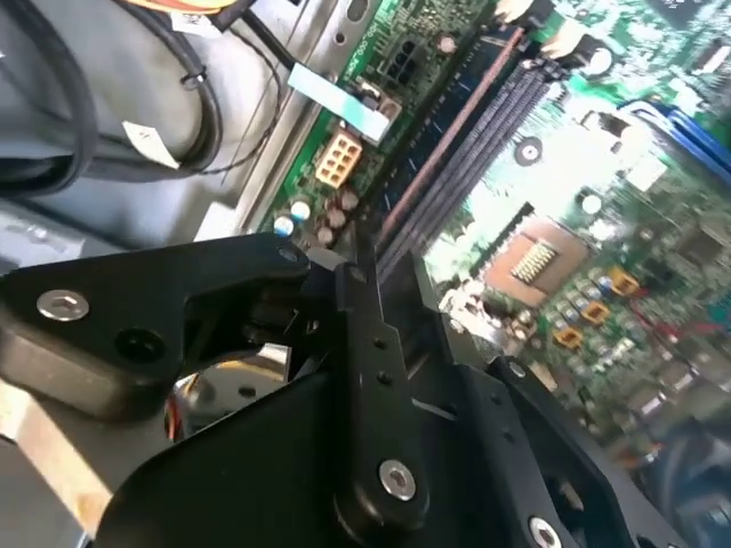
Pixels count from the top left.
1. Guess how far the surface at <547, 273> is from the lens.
0.215 m
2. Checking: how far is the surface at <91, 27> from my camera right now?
0.164 m
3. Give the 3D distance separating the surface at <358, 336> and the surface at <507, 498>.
0.039 m
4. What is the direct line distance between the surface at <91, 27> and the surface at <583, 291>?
0.237 m
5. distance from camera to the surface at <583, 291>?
0.221 m
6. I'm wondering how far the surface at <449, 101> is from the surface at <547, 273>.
0.104 m
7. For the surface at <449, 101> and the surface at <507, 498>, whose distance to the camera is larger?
the surface at <449, 101>
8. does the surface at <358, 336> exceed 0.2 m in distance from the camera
no
